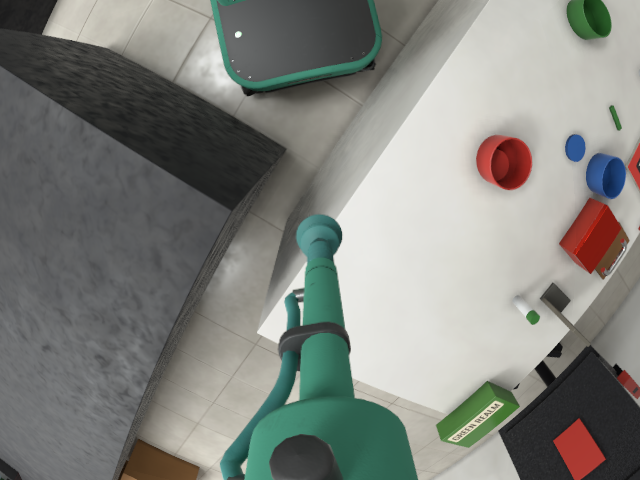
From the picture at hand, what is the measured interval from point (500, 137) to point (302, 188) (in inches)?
35.21

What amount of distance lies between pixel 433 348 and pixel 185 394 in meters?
1.672

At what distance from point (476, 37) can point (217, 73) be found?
3.242ft

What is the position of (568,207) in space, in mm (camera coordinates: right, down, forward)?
(523, -68, 545)

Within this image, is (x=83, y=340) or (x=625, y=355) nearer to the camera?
(x=83, y=340)

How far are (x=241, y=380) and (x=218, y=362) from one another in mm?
172

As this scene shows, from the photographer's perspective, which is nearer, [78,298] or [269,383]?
[78,298]

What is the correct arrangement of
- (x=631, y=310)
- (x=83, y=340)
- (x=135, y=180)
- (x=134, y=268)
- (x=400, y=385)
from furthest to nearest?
(x=631, y=310) → (x=400, y=385) → (x=83, y=340) → (x=134, y=268) → (x=135, y=180)

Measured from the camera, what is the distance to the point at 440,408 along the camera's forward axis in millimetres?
747

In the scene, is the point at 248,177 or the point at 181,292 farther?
the point at 248,177

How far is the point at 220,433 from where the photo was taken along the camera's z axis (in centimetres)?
187.6

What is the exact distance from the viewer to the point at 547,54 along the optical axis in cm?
43.4

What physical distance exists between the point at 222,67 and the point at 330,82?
42.2 cm

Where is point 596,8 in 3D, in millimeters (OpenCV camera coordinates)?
(556, -465, 363)

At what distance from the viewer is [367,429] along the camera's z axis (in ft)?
0.208

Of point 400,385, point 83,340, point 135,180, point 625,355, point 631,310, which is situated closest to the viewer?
point 135,180

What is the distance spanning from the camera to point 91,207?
42.5 cm

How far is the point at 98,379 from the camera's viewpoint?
0.567 meters

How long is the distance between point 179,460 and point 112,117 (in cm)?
265.0

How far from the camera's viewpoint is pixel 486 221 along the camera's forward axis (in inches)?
21.90

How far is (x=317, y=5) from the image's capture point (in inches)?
31.62

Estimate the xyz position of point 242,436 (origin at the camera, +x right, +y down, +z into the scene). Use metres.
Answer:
(-0.023, 0.059, 0.083)

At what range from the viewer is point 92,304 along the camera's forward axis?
49.1 centimetres
